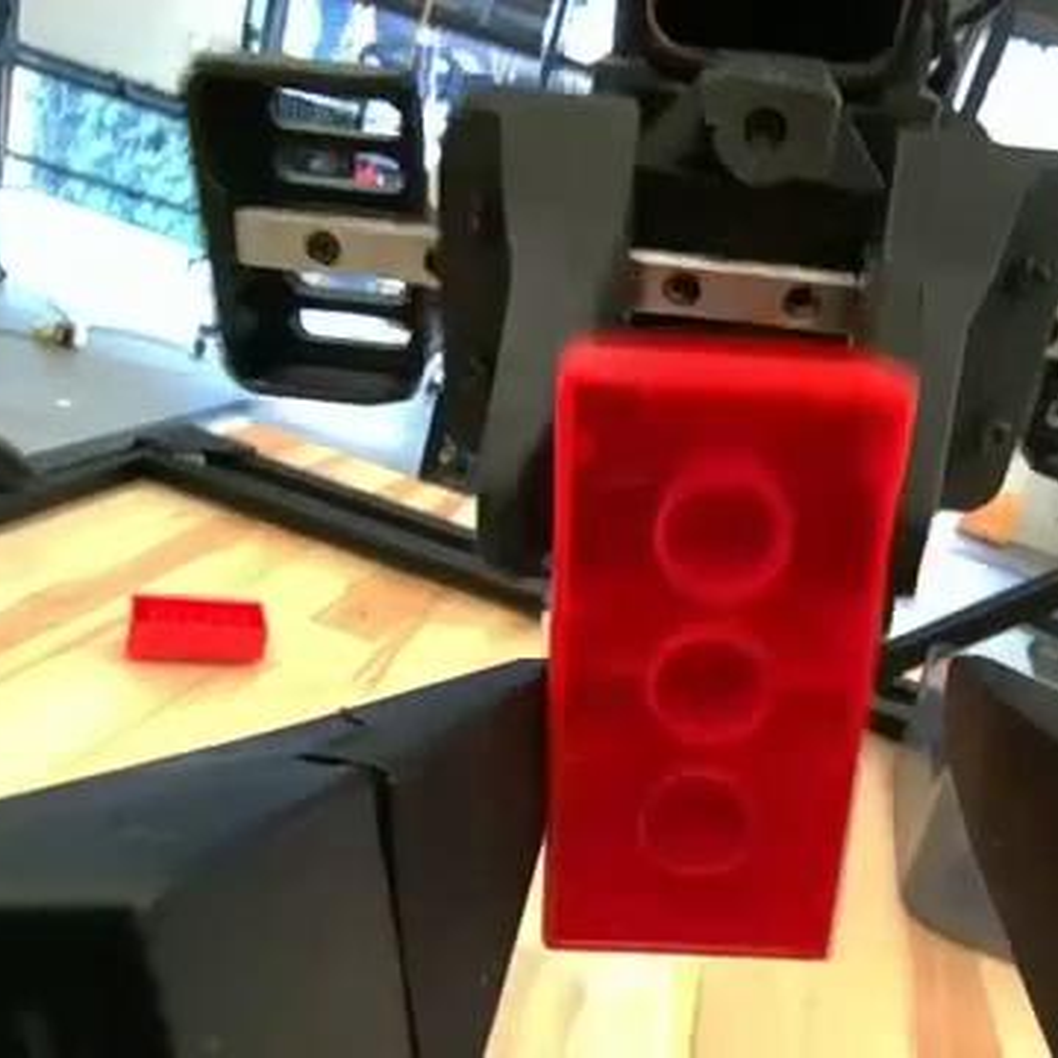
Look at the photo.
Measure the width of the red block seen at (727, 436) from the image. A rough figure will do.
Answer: 33 mm.
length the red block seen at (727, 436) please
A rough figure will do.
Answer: 67 mm.
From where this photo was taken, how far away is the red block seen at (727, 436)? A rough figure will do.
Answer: 90 mm.
